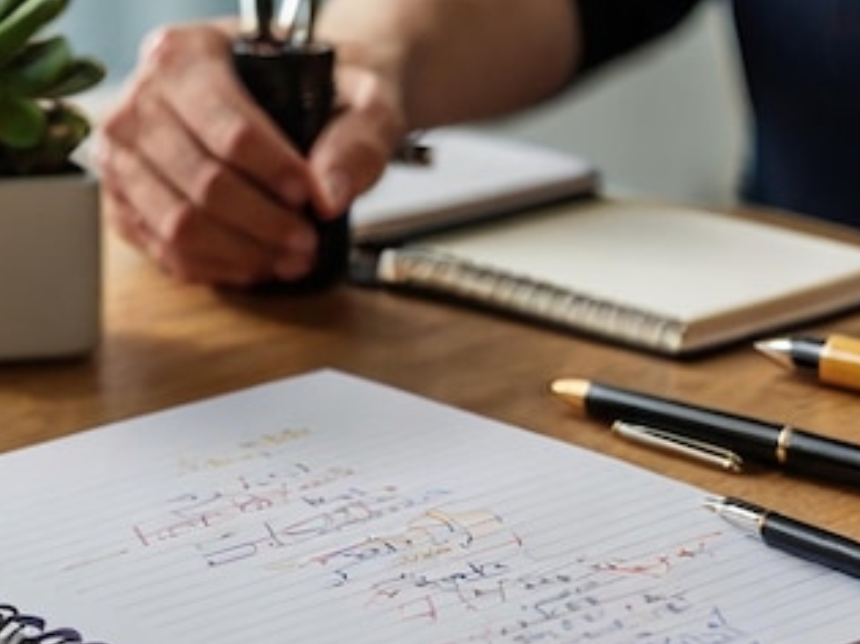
Quick one: depth of the black pen holder? Report lengths in centimetres. Just the number.
109.8
I'd like to know which is nearer the camera: the black pen seen at column 809, row 451 or the closed beige notebook seen at column 645, row 274.
black pen
The black pen holder length? Report lengths in centimetres. Just the number.
7.1
